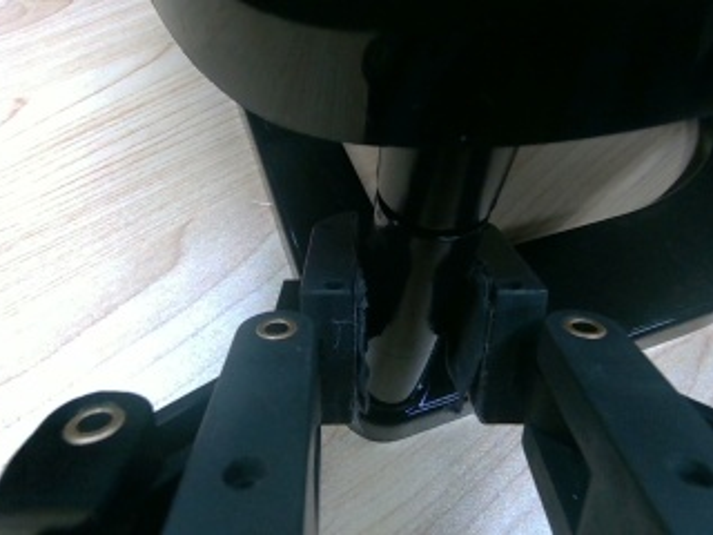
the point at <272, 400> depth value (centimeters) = 6.2
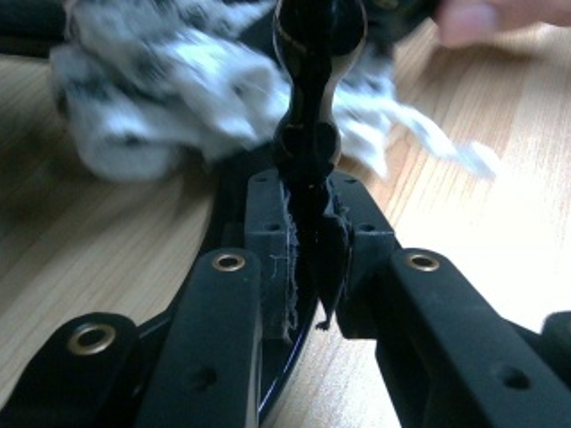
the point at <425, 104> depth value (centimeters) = 18.6
